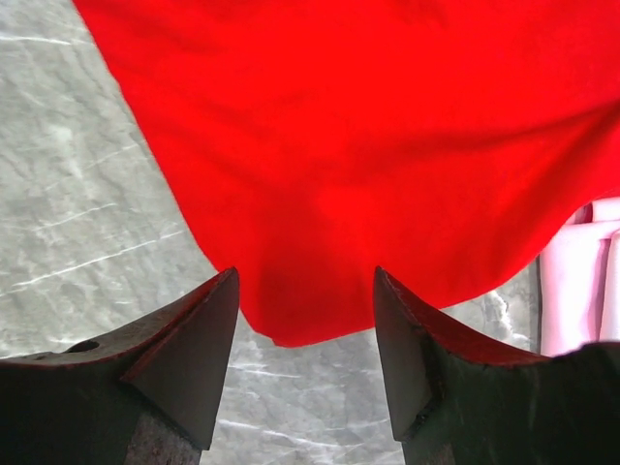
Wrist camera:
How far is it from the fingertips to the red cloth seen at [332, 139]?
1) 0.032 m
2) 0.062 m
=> 2
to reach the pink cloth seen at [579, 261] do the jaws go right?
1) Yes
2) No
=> 1
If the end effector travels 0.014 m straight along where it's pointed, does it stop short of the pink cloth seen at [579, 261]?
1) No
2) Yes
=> 2
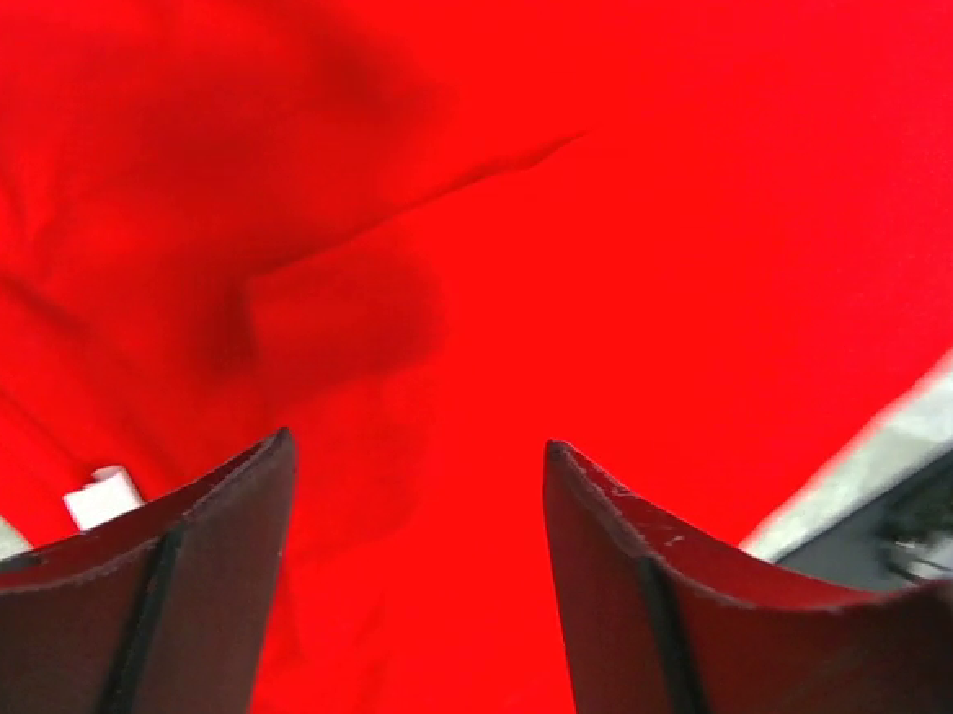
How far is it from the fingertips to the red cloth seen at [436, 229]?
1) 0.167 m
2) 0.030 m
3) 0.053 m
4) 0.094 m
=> 4
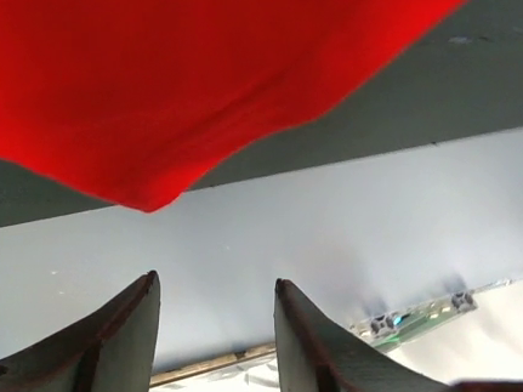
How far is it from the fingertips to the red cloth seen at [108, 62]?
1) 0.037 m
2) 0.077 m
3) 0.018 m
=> 2
